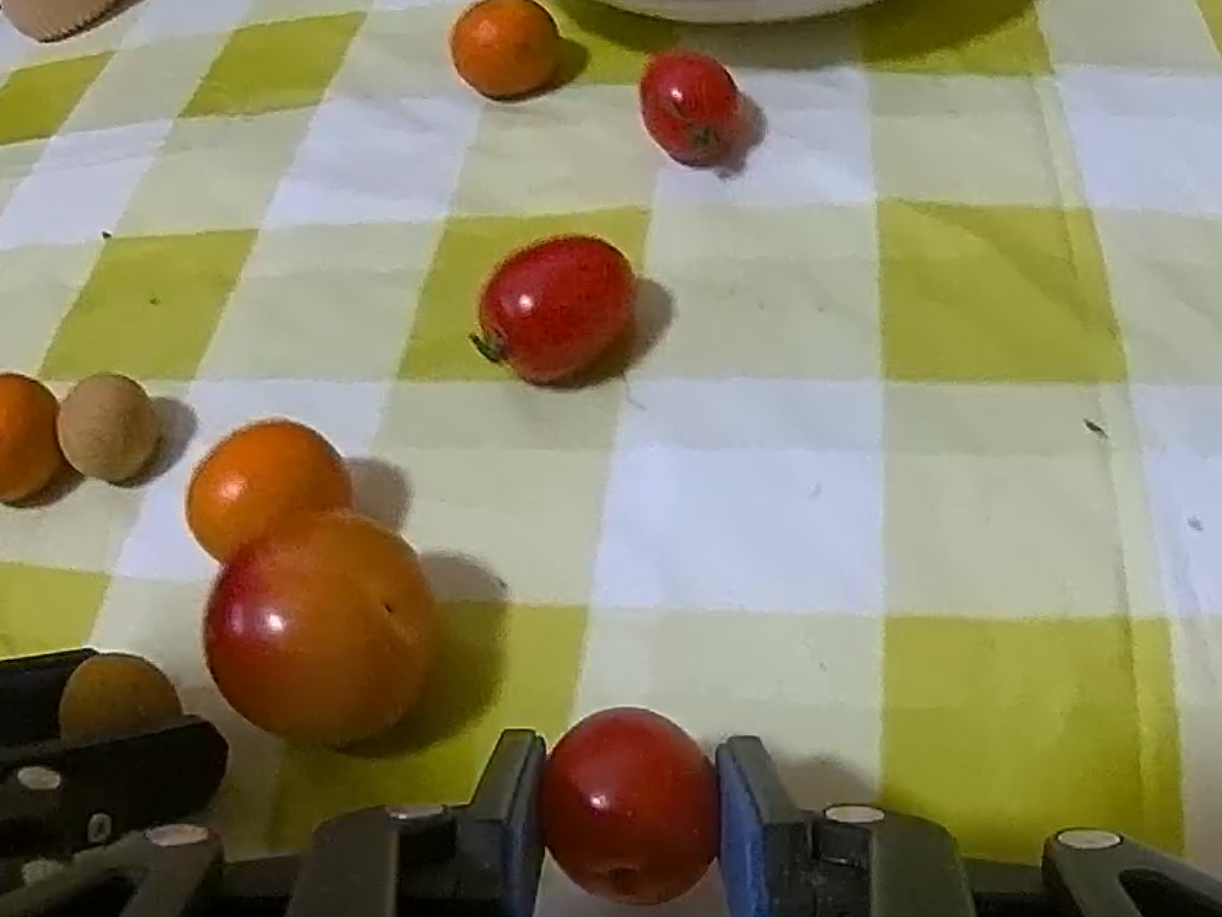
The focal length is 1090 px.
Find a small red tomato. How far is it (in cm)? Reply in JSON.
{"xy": [626, 782], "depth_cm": 13.4}
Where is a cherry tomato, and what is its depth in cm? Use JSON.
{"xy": [690, 106], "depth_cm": 26.2}
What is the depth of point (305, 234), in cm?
28.6
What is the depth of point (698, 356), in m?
0.241
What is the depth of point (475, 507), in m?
0.229
